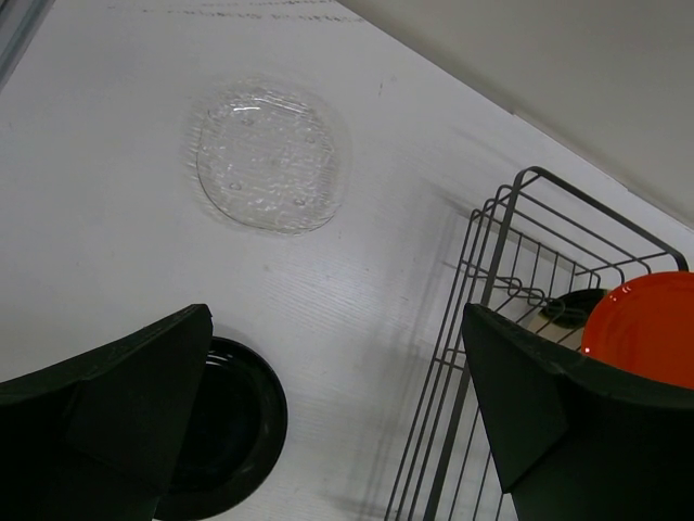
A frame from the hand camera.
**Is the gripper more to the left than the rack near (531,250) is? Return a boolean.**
true

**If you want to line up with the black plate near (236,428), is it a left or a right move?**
left

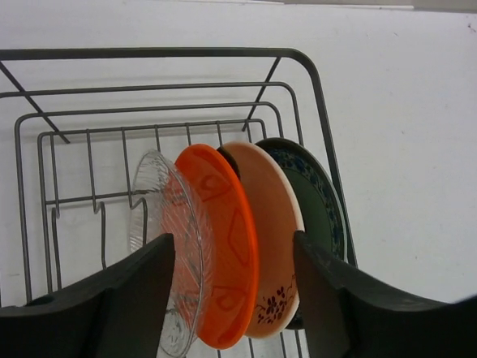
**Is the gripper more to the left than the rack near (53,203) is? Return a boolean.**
false

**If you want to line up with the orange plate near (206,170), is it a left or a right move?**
left

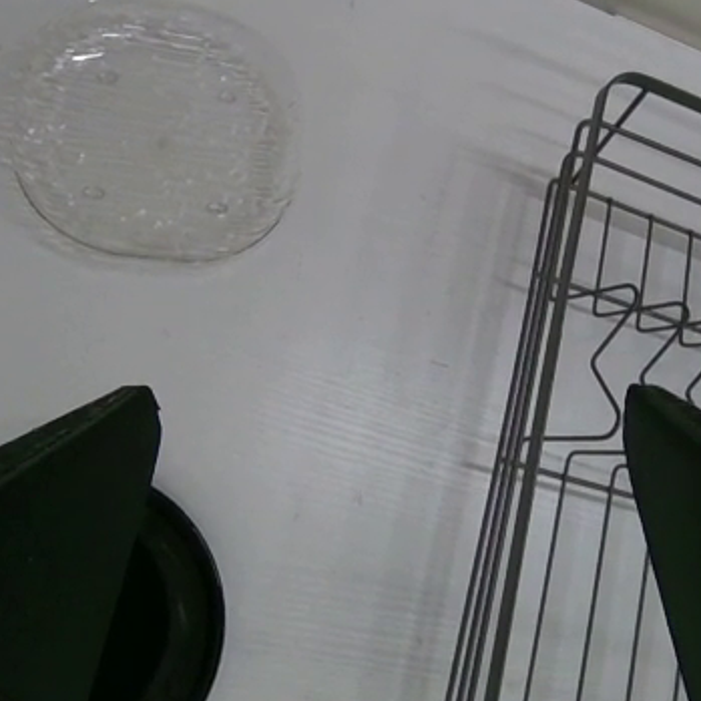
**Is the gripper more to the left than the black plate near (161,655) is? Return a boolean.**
false

